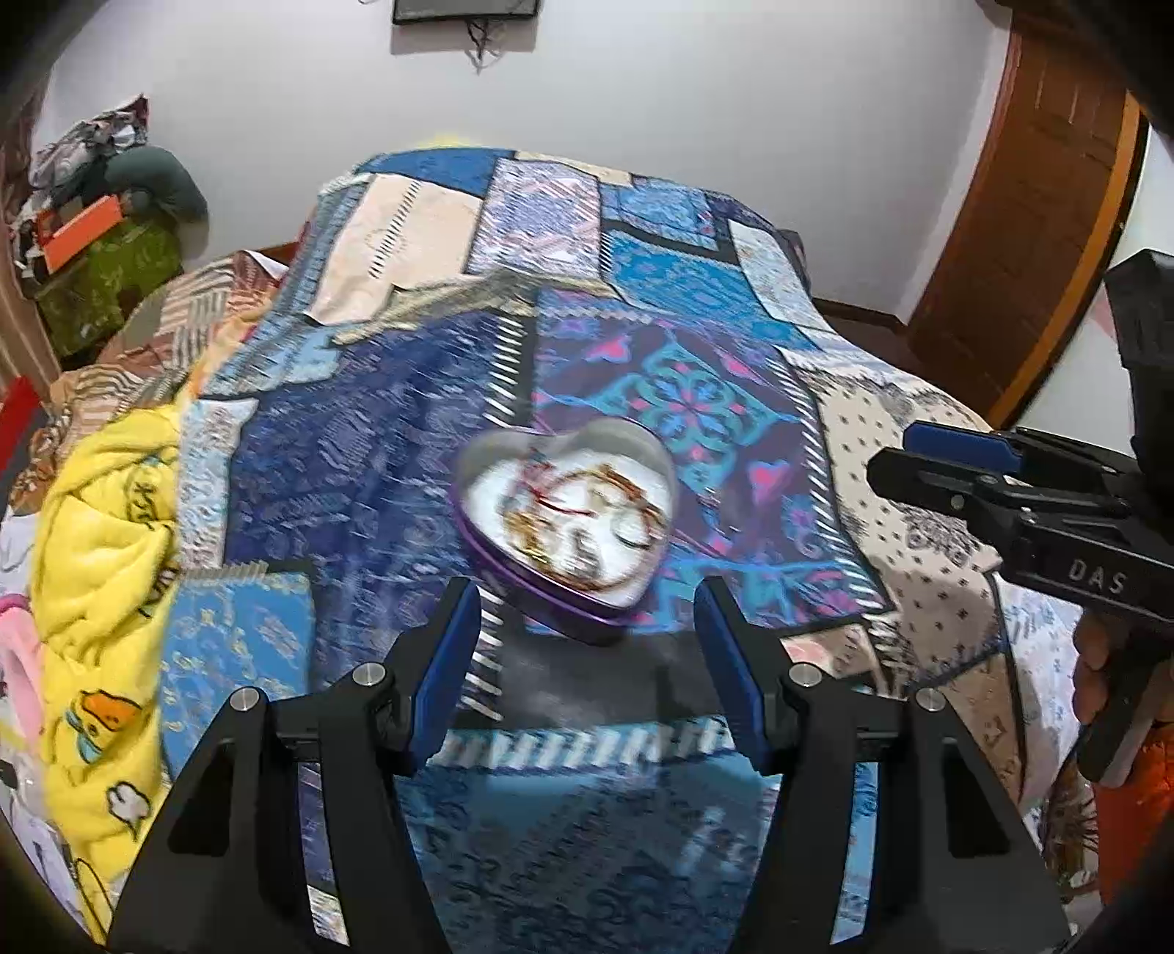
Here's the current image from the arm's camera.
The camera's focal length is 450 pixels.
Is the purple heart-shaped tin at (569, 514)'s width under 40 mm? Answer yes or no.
no
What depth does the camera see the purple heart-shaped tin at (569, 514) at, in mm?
186 mm
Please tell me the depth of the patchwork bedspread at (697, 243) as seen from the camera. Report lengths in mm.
614 mm
